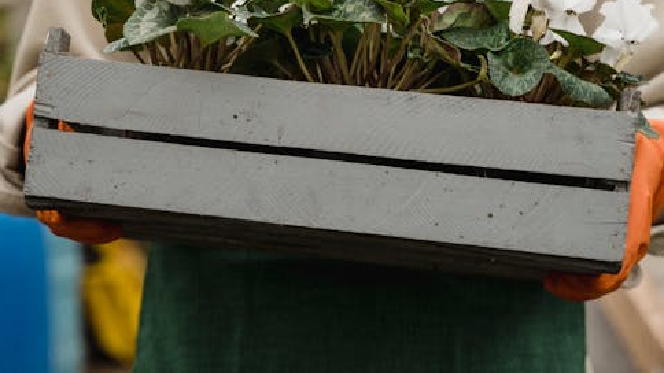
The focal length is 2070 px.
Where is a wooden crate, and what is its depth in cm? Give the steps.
Pixel: (329, 166)
Edges: (33, 133), (626, 199)
Span in the image = sqrt((626 - 33)**2 + (199 - 133)**2) = 597 px
Physical span ~ 47.4 cm
Depth = focal length * physical span / span in the image = 2070 * 47.4 / 597 = 164.4 cm
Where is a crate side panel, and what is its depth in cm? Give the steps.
Pixel: (327, 194)
Edges: (30, 165), (623, 226)
Span in the image = sqrt((623 - 30)**2 + (226 - 165)**2) = 596 px
Physical span ~ 47.1 cm
Depth = focal length * physical span / span in the image = 2070 * 47.1 / 596 = 163.6 cm
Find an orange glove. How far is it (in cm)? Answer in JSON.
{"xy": [639, 213], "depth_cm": 172.9}
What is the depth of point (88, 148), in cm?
165.9
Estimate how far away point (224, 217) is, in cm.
164.4
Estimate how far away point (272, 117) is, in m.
1.651
